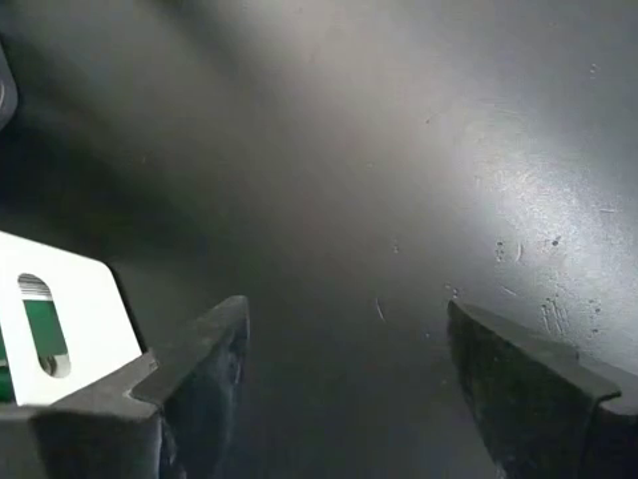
What's the distance from my viewpoint to the point at (24, 394) in centimeters? Digits only.
Answer:
17.3
What's the distance from my viewpoint to the point at (383, 273) in centimeters? Digits only.
Answer:
20.5
What's the distance from my viewpoint to the point at (342, 222) in centimeters? Digits only.
Answer:
21.8
What's the distance from my viewpoint to the point at (190, 145) in centimeters? Digits only.
Answer:
27.0
What's the distance from my viewpoint to the point at (165, 229) in centimeters? Digits only.
Answer:
26.6
What's the distance from my viewpoint to the point at (63, 245) in centimeters? Digits only.
Answer:
30.3
Is distance camera to the point at (210, 210) smaller than 10 cm? Yes or no?
Answer:
No
For the log: distance between the point at (190, 145) and the point at (165, 229) in centimeters? Digits only.
Answer:
5.5
